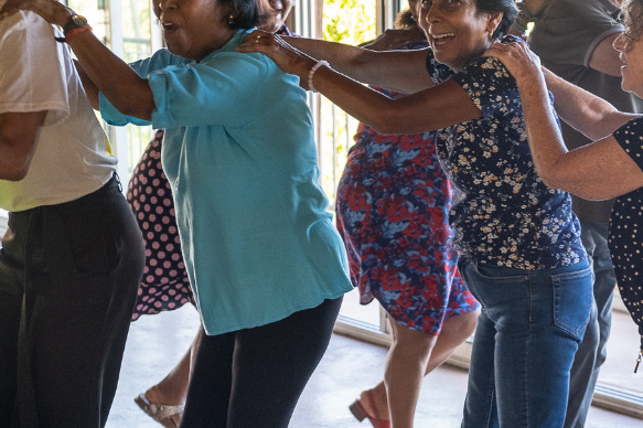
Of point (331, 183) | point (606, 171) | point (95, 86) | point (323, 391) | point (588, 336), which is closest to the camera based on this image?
point (606, 171)

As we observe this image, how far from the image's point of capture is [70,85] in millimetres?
2931

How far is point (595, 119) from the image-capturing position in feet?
9.66

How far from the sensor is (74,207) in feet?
9.54

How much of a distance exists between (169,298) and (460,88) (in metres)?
1.90

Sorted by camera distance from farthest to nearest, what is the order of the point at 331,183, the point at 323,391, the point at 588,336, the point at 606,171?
the point at 331,183
the point at 323,391
the point at 588,336
the point at 606,171

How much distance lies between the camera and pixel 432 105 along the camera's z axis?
2.78 meters

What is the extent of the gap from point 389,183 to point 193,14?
139cm

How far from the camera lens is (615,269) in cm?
258

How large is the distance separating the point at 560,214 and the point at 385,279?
1.50m

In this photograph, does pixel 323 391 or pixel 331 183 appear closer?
pixel 323 391

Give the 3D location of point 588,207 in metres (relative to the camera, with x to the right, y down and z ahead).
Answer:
(0.75, -0.02, 3.74)

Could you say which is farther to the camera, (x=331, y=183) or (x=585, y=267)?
(x=331, y=183)

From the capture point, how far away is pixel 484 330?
2.99 meters

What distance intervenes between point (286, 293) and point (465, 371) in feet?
9.98

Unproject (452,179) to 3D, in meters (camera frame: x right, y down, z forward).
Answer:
(0.29, -0.08, 2.92)

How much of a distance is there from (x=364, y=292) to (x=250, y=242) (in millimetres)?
1560

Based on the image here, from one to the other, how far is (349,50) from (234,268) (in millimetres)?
884

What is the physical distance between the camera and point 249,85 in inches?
111

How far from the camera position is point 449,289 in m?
4.34

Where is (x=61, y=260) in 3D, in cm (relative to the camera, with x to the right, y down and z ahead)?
(-55, 10, 289)

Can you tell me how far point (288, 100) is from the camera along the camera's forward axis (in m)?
2.92
